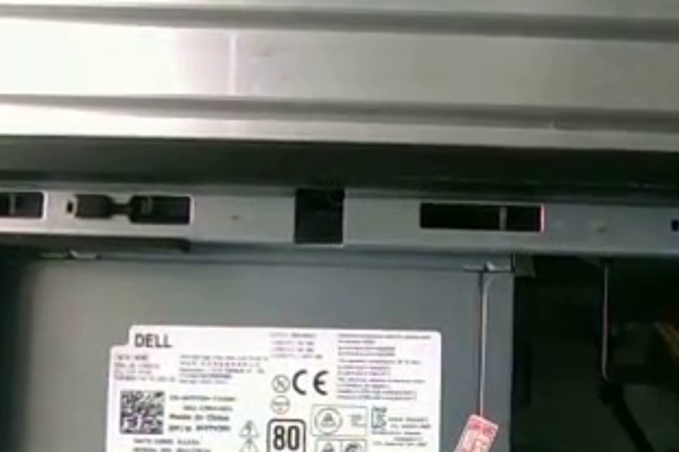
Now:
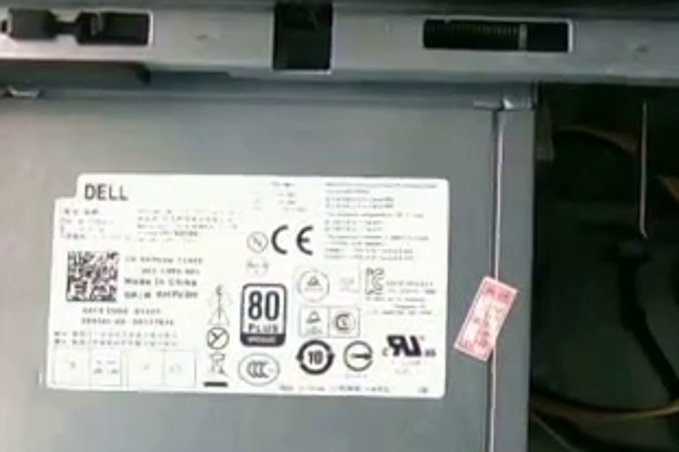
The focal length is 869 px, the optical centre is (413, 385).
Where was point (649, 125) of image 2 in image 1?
[610, 282]
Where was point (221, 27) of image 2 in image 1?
[251, 208]
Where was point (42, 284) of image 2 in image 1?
[100, 419]
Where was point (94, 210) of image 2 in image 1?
[144, 356]
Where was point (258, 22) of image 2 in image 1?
[282, 205]
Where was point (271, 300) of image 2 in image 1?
[293, 433]
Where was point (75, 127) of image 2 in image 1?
[127, 285]
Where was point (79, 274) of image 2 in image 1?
[131, 410]
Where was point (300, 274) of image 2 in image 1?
[316, 411]
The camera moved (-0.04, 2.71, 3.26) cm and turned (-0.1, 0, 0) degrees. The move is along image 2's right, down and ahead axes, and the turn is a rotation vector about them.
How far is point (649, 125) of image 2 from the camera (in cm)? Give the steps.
Match in image 1: (610, 282)
Lens distortion: small
Corrected for the turn = (610, 282) rotated by (0.1, 0, 0) degrees = (610, 280)
Shift in y = 280 − 125 = 155 px
Pixels from centre = 280 − 385 = -105 px
Depth = (focal length × move down − pixels from centre × move ahead) ÷ shift = (869 × 2.71 − (-105) × 3.26) ÷ 155 = (2354.99 − (-342.3)) ÷ 155 = 2697.29 ÷ 155 = 17.4 cm
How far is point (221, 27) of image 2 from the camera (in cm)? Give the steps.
Match in image 1: (251, 208)
Lens distortion: small
Corrected for the turn = (251, 208) rotated by (0.1, 0, 0) degrees = (251, 206)
Shift in y = 206 − 27 = 179 px
Pixels from centre = 206 − 385 = -179 px
Depth = (focal length × move down − pixels from centre × move ahead) ÷ shift = (869 × 2.71 − (-179) × 3.26) ÷ 179 = (2354.99 − (-583.54)) ÷ 179 = 2938.53 ÷ 179 = 16.4 cm
